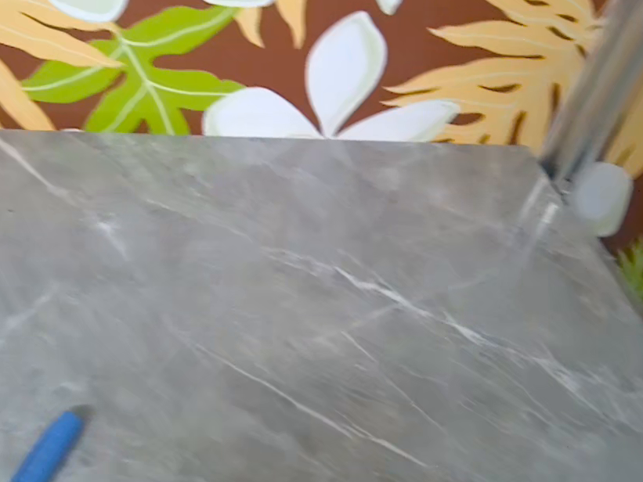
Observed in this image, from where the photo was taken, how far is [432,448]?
0.293m

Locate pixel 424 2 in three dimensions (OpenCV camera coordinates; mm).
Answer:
(76, -173, 430)

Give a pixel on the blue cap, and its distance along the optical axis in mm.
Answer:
[40, 478], 234 mm

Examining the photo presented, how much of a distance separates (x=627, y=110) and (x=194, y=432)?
434mm

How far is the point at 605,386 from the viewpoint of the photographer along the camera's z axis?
1.126 feet

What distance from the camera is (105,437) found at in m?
0.263

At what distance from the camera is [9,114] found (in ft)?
1.407

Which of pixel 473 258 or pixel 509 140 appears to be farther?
pixel 509 140

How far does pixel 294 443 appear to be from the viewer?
28.0 centimetres

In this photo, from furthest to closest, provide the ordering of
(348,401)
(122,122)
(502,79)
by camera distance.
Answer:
(502,79), (122,122), (348,401)

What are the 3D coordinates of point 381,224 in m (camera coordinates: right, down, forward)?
(0.042, -0.011, 0.415)

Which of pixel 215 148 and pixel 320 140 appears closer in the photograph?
pixel 215 148

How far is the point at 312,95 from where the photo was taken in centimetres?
46.6

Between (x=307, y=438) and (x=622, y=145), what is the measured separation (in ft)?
1.243

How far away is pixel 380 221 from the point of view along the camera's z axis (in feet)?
1.373

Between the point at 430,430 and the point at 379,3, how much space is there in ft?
0.978

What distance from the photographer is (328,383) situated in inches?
12.19

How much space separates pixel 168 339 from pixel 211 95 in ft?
0.731
